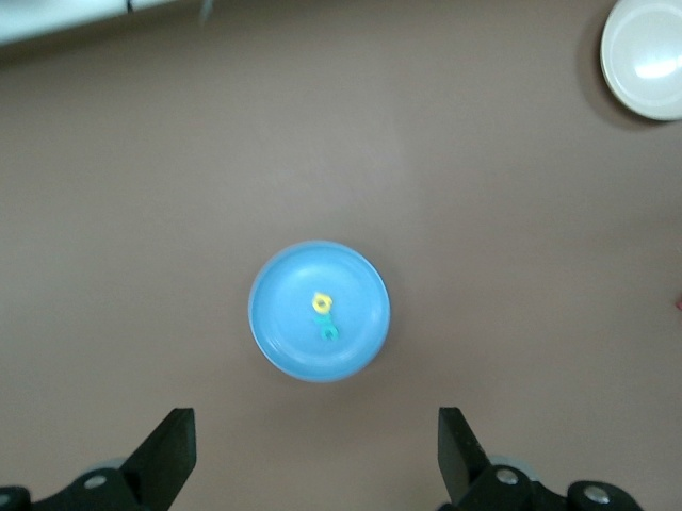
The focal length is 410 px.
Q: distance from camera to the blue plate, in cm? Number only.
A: 60
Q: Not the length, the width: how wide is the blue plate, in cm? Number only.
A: 20
